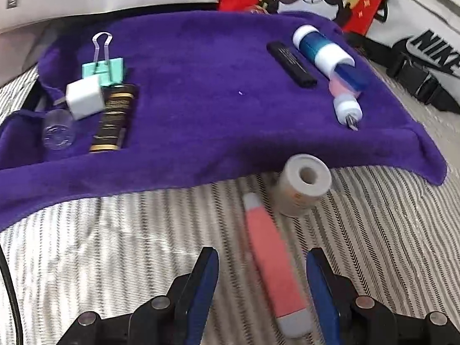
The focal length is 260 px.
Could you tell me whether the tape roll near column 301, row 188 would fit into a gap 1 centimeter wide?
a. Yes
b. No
b
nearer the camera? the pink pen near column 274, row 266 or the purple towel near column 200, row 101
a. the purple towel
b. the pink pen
b
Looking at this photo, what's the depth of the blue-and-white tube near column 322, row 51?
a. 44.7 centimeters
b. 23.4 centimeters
b
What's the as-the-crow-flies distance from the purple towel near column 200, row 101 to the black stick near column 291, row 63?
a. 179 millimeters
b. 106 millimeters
b
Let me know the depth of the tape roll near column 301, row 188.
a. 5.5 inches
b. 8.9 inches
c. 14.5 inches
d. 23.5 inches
a
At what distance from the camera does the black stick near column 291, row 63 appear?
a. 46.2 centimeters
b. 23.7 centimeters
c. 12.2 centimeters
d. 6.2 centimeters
b
